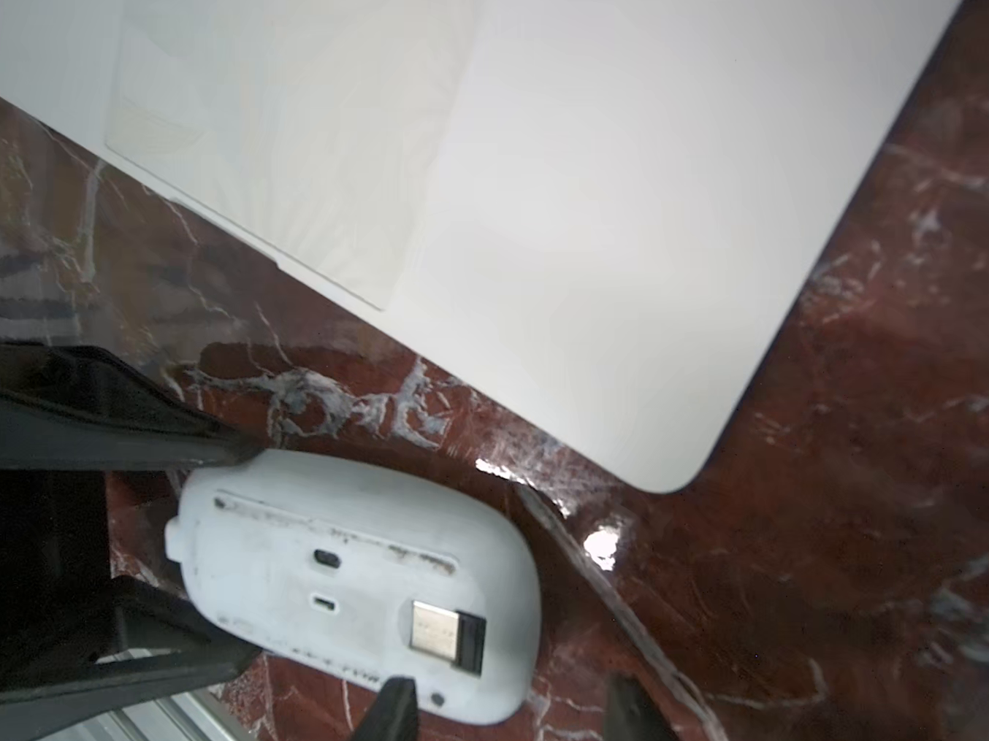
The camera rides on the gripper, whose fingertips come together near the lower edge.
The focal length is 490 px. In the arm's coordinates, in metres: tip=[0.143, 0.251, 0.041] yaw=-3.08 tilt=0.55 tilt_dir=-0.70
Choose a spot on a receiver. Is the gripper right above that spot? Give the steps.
Receiver: pixel (446, 637)
Spot straight below the gripper: (567, 621)
Gap right in the image: about -0.022 m
Gap up in the image: about 0.001 m
Image right, in the arm's axes = (cos(yaw), sin(yaw)) = (cos(-3.08), sin(-3.08)) = (-0.998, -0.062)
Image up, in the arm's axes = (-sin(yaw), cos(yaw)) = (0.062, -0.998)
Move = gap right * image right + gap up * image up = -0.022 * (-0.998, -0.062) + 0.001 * (0.062, -0.998) = (0.022, 0.000) m
Target = tip + move = (0.143, 0.251) + (0.022, 0.000) = (0.165, 0.251) m
Length of the move = sqrt(0.022^2 + 0.000^2) = 0.022 m
Lined up (within 0.02 m)? 0.022 >= 0.02, so no
